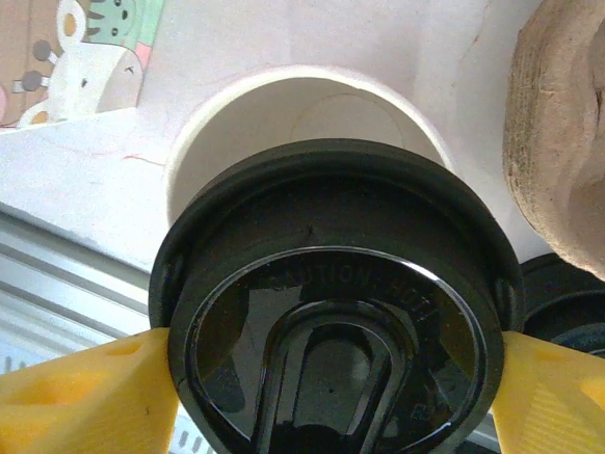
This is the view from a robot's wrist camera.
If the brown pulp carrier near 593,123 and the round black lid near 333,319 swapped places, would the brown pulp carrier near 593,123 look smaller to the camera afterward? no
To group a napkin with the brown pulp carrier near 593,123, which side of the photo, left or right, should it be placed on? right
Pushing the brown pulp carrier near 593,123 rightward: does that bring it nearer the image centre? no
If pixel size alone were used to judge real size, would that method underestimate or overestimate the brown pulp carrier near 593,123 relative to the round black lid near 333,319? underestimate
